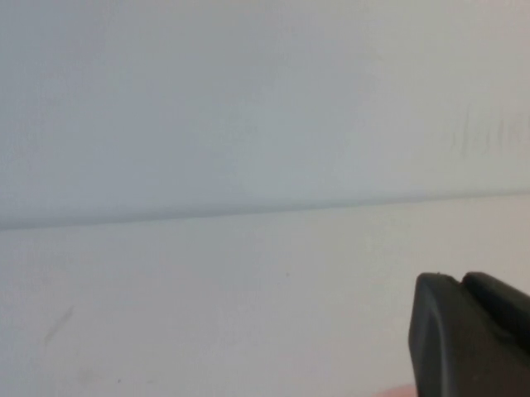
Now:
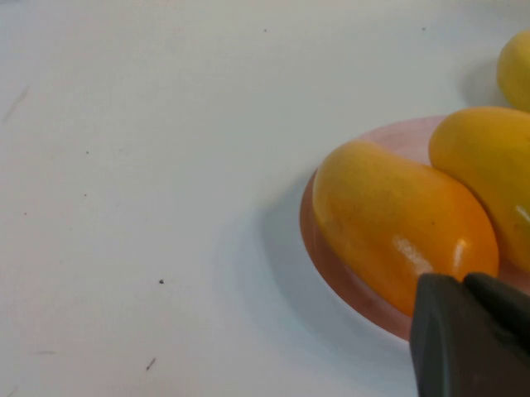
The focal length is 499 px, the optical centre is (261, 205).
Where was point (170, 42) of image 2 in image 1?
[206, 279]
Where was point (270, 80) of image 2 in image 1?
[294, 326]
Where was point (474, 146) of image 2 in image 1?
out of view
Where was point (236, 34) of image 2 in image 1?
[265, 277]
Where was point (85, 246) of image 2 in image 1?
out of view
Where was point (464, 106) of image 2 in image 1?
hidden
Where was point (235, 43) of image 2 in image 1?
[264, 285]
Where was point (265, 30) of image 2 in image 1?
[291, 276]
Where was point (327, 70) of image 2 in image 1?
[346, 322]
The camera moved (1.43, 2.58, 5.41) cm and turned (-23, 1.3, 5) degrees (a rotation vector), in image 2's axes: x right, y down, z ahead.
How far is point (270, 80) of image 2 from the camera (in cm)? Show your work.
Match in image 1: (294, 326)
Lens distortion: small
Corrected for the turn = (294, 326) rotated by (23, -1.3, -5) degrees = (284, 120)
Shift in y = 120 - 80 = 40 px
Pixels from centre = 120 - 205 = -85 px
Depth = (focal length * move down - pixels from centre * move ahead) / shift = (499 * 2.58 - (-85) * 5.41) / 40 = (1287.42 - (-459.85)) / 40 = 1747.27 / 40 = 43.7 cm
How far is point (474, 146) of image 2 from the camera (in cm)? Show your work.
Match in image 1: out of view, so can't triangulate
Depth: about 25.1 cm
